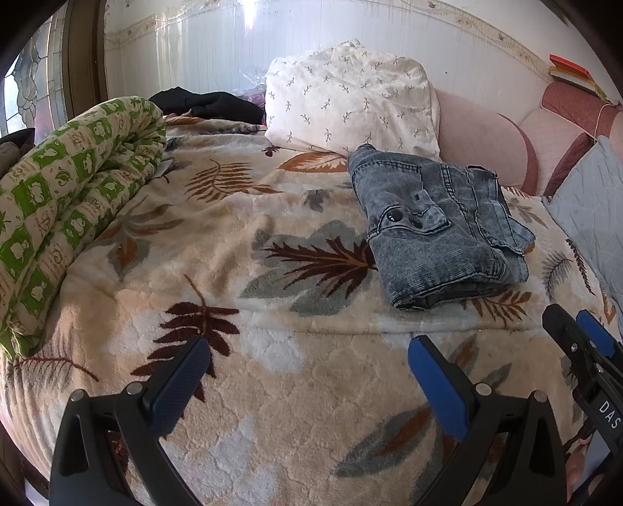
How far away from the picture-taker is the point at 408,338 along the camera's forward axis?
0.562 feet

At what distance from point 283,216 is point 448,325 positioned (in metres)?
0.21

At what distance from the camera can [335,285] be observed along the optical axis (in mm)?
207

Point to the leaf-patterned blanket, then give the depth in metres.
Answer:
(241, 272), 0.210 metres

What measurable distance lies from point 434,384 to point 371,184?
0.658ft

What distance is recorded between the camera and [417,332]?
175 mm

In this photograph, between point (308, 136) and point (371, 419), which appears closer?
point (371, 419)

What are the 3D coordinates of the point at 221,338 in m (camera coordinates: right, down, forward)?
(-0.062, 0.051, 0.160)

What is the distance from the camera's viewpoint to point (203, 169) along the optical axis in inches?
14.25

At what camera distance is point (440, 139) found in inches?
17.92

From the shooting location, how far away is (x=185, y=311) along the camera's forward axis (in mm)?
170

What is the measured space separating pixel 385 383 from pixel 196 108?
2.118 feet

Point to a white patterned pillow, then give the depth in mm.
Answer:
(350,101), 372 mm

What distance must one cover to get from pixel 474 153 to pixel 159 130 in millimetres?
725

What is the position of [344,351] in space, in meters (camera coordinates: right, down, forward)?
(0.027, 0.060, 0.162)

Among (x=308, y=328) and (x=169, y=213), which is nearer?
(x=308, y=328)

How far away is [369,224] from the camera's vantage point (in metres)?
0.22

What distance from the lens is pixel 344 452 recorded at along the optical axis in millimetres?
110

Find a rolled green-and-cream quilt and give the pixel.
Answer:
(65, 217)

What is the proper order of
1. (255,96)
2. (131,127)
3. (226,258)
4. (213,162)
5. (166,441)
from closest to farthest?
(166,441) < (226,258) < (131,127) < (213,162) < (255,96)
